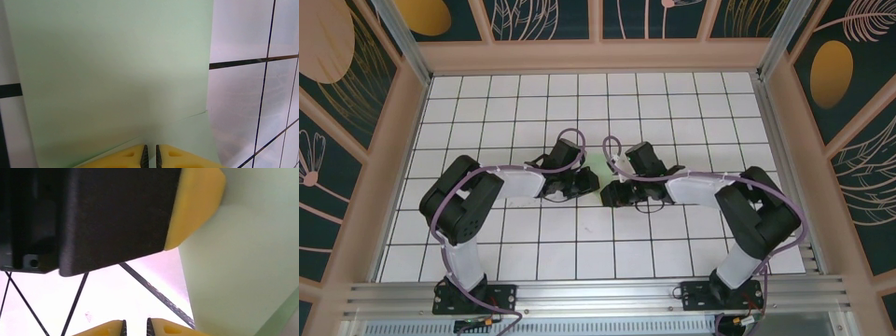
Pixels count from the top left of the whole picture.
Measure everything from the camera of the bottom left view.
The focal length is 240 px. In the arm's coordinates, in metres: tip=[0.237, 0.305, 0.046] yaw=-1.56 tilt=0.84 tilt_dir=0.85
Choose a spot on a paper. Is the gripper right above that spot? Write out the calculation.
Paper: pixel (266, 216)
Where the gripper would land: (182, 313)
Gap right in the picture ≈ 0.039 m
Gap up in the picture ≈ 0.044 m
Picture right, in the arm's axes = (cos(yaw), sin(yaw)) = (cos(-1.56), sin(-1.56)) = (0.011, -1.000)
Picture up, in the arm's axes = (-sin(yaw), cos(yaw)) = (1.000, 0.011)
Move = gap right · picture right + gap up · picture up = 0.039 · (0.011, -1.000) + 0.044 · (1.000, 0.011) = (0.044, -0.039) m
Target = tip + move = (0.237, 0.305) + (0.044, -0.039) = (0.281, 0.266) m
Distance to move = √(0.044² + (-0.039)²) = 0.059 m
Lined up (within 0.02 m)? 0.059 ≥ 0.02, so no
